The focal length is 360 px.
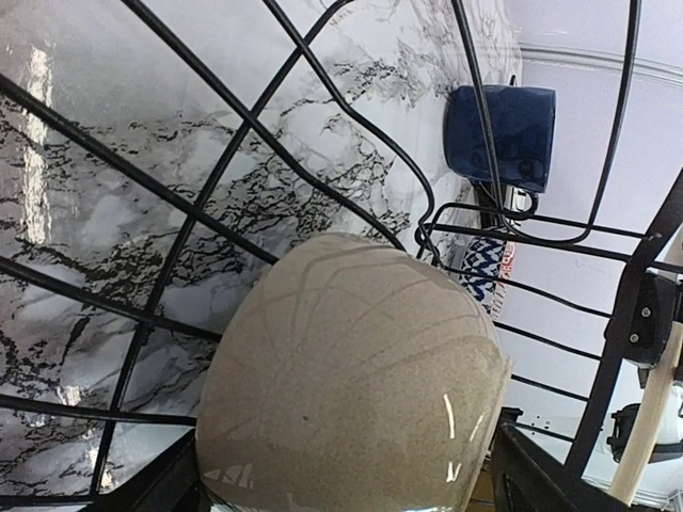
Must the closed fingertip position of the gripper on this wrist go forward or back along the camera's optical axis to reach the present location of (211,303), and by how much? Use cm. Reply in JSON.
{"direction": "forward", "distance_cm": 2.3}

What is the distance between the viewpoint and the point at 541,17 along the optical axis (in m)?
0.466

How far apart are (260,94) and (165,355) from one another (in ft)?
0.304

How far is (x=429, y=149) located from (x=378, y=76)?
0.092 metres

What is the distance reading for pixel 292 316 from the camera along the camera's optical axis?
80 millimetres

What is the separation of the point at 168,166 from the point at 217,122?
22 millimetres

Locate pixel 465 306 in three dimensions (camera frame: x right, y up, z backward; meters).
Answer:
(0.030, -0.011, -0.088)

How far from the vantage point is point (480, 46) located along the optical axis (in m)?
0.328

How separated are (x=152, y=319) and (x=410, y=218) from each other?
18.7 centimetres

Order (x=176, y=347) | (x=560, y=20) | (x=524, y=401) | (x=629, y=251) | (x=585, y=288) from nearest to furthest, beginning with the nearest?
(x=176, y=347) → (x=560, y=20) → (x=629, y=251) → (x=585, y=288) → (x=524, y=401)

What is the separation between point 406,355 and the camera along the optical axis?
76 millimetres

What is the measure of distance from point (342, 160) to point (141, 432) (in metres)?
0.139

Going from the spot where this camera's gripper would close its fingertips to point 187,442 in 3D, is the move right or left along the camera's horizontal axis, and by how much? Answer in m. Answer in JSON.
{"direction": "left", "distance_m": 0.044}

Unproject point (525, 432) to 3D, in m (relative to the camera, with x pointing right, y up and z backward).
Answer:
(0.335, -0.319, -0.573)

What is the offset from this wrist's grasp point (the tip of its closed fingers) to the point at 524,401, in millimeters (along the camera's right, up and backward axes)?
(440, -293, -692)

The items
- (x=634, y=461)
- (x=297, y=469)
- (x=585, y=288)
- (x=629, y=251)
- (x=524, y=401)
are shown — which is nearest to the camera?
(x=297, y=469)

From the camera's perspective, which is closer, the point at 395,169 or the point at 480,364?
the point at 480,364

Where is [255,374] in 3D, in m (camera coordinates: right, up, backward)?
(-0.020, -0.024, -0.074)

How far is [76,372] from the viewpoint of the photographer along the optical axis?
0.249ft

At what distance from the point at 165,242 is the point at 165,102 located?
0.040 metres

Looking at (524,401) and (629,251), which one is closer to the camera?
(629,251)

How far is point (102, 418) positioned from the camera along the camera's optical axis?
0.273 feet

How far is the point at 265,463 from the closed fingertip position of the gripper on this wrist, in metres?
0.032

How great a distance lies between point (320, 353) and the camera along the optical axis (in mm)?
75

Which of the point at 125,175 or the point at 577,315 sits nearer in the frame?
the point at 125,175

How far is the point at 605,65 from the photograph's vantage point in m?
0.545

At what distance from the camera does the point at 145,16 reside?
0.228 feet
